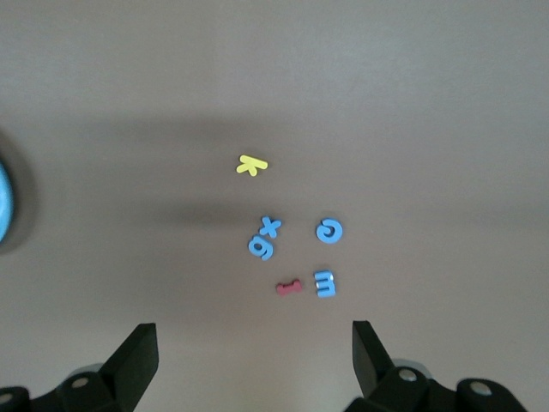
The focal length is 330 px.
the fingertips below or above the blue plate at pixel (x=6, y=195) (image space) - Below.
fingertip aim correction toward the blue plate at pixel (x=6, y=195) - 12 inches to the left, 2 inches up.
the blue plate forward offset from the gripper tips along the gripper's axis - 10 inches.
